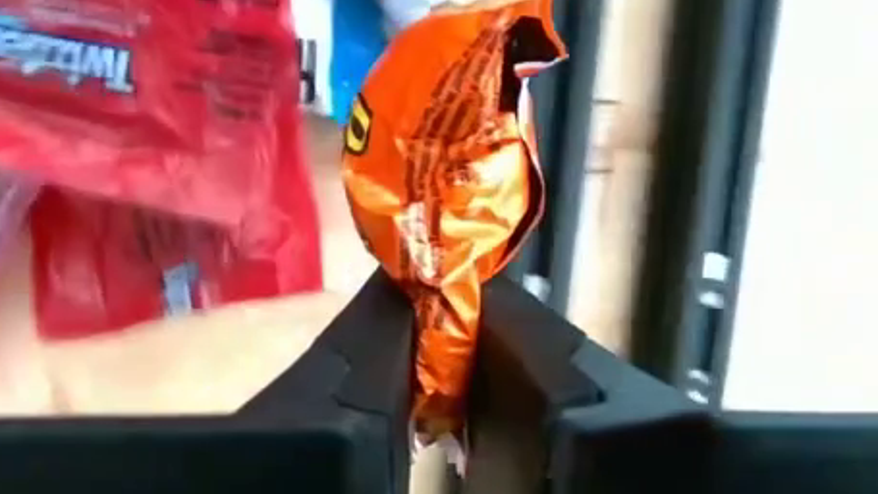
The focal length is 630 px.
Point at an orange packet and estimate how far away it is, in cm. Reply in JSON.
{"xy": [442, 184], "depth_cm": 8.3}
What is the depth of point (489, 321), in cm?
8.1
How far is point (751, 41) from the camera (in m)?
0.17
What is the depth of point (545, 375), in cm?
6.6
